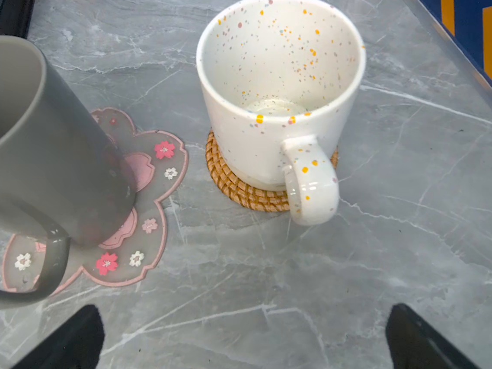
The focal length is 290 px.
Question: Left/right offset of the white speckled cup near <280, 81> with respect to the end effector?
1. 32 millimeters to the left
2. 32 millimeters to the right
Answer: 2

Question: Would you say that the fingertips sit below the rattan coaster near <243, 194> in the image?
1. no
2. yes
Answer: 2

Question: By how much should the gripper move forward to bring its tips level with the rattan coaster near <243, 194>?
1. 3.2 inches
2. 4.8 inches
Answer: 2

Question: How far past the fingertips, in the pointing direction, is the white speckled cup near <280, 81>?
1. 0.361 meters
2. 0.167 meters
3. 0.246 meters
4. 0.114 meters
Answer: 2

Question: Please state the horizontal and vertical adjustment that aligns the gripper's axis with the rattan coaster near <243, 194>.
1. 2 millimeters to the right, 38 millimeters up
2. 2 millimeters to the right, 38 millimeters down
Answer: 2

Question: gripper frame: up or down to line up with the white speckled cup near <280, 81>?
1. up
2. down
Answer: 1

